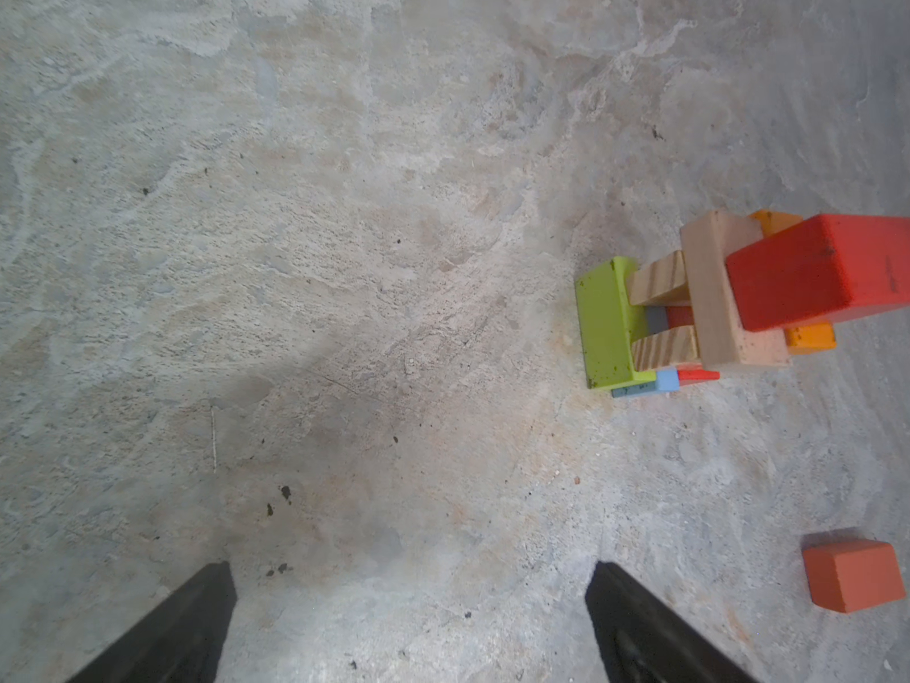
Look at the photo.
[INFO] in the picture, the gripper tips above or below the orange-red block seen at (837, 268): below
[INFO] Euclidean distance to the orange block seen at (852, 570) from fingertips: 0.301 m
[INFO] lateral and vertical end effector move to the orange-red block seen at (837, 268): right: 0.136 m and up: 0.059 m
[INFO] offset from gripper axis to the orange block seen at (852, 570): right: 0.265 m and down: 0.115 m
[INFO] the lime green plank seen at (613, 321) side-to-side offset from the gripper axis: right: 0.105 m
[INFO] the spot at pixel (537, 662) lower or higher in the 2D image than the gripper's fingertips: lower
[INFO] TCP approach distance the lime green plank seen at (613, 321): 0.120 m
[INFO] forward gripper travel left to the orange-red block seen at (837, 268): 0.057 m
